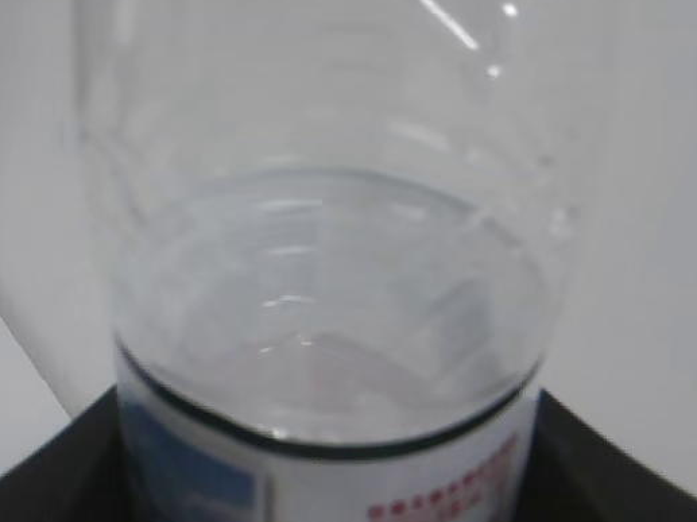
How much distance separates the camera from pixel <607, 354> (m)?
~0.341 metres

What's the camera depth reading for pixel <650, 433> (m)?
~0.335 metres

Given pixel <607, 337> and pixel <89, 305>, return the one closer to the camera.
pixel <607, 337>

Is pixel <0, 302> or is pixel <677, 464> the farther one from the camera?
pixel <0, 302>

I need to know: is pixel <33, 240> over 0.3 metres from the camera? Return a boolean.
true

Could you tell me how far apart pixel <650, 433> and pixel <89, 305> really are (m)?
~0.411 metres

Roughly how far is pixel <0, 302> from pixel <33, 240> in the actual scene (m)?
~0.093 metres

